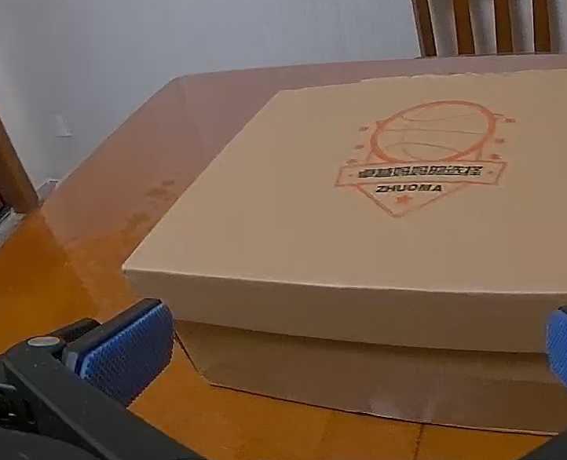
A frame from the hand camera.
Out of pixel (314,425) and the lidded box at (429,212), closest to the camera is the lidded box at (429,212).
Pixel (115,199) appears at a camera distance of 0.618 m.
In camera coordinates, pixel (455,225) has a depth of 0.262 m.
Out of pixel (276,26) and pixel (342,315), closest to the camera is pixel (342,315).
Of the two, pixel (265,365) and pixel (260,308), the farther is pixel (265,365).
